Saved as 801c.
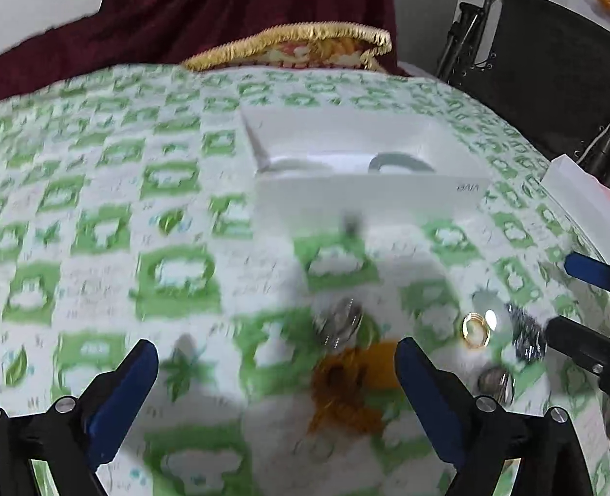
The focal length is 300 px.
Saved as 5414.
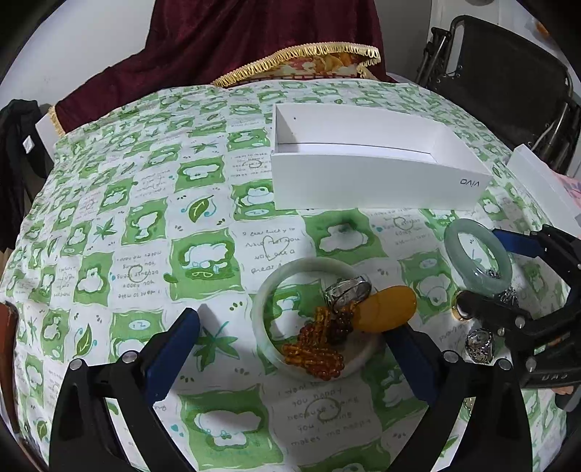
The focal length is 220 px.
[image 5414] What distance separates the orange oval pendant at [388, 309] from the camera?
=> 0.086 m
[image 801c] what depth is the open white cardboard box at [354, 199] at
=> 0.172 m
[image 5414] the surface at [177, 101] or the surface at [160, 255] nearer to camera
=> the surface at [160, 255]
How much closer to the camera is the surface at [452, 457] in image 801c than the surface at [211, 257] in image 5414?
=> 0.069 m
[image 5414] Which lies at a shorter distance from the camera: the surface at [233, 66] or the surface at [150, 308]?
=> the surface at [150, 308]
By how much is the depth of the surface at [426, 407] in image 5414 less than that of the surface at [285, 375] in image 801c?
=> 0.045 m
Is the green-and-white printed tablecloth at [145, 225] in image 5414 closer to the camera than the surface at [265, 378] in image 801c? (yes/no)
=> no
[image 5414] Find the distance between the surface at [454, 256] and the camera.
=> 0.130 m
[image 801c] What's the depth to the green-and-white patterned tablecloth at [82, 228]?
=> 0.155 m
